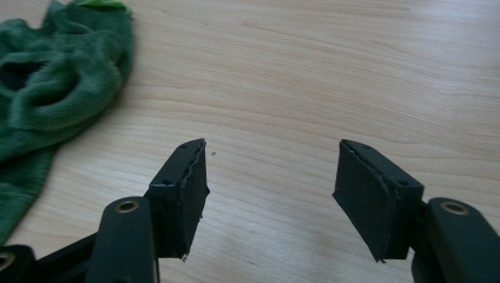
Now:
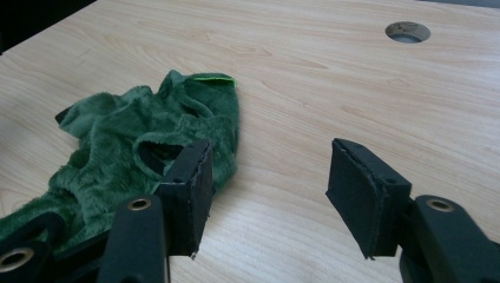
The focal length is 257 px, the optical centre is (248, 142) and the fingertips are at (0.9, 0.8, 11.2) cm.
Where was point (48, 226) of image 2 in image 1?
out of view
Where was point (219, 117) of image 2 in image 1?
[100, 32]
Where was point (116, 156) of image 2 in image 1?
out of view
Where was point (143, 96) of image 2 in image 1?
[15, 28]
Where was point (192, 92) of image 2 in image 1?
[73, 16]
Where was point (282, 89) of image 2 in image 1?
[183, 14]
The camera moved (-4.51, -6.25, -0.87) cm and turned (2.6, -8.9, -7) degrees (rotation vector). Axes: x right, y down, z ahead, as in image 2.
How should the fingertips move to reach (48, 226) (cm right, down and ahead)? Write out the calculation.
Same point in image 1: out of view, so can't triangulate
Depth by eye ≈ 17.1 cm
Right of the camera ≈ -13.5 cm
Down from the camera ≈ 5.7 cm
From the fingertips = (right, down, depth) − fingertips = (-13.5, 5.7, 17.1) − (0.9, 0.8, 11.2) = (-14.4, 4.9, 5.9) cm
If I closed now, would that point be between the fingertips? no
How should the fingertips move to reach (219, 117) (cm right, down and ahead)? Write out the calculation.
Same point in image 1: (100, 32)
Lens distortion: small
With the camera's turn undone = (100, 32) rotated by (-2.6, 8.9, 7) degrees = (163, 39)
Shift in y = 39 − 117 = -78 px
Pixels from centre = 39 − 142 = -103 px
Depth = (focal length × move down − pixels from centre × move ahead) ÷ shift = (257 × (-6.25) − (-103) × (-0.87)) ÷ (-78) = (-1606.25 − 89.61) ÷ (-78) = -1695.86 ÷ (-78) = 21.7 cm
Right of the camera = (x − centre x) × depth ÷ focal length = (219 − 248) × 21.7 ÷ 257 = -2.4 cm
Down from the camera = (y − centre y) × depth ÷ focal length = (117 − 142) × 21.7 ÷ 257 = -2.1 cm
From the fingertips = (right, down, depth) − fingertips = (-2.4, -2.1, 21.7) − (0.9, 0.8, 11.2) = (-3.3, -2.9, 10.5) cm
If I closed now, would that point be between the fingertips? no
